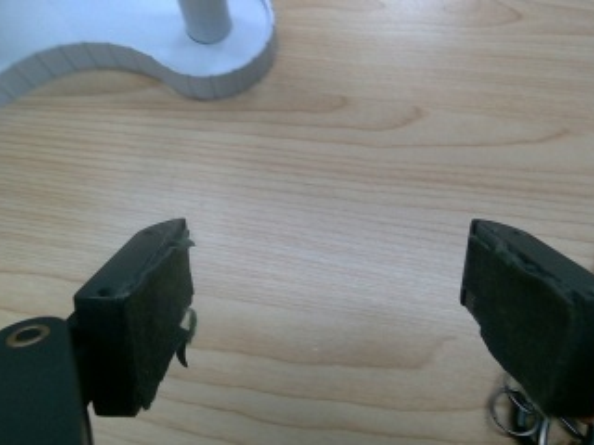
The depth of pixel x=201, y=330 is 15.0cm.
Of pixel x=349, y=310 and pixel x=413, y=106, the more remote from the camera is pixel x=413, y=106.
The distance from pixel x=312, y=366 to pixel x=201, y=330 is 4.3cm.
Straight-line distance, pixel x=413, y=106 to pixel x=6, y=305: 18.5cm.
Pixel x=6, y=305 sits 15.2cm from the camera.
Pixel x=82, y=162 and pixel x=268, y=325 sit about 10.5cm from each other.
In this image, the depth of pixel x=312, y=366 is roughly 14.7cm.
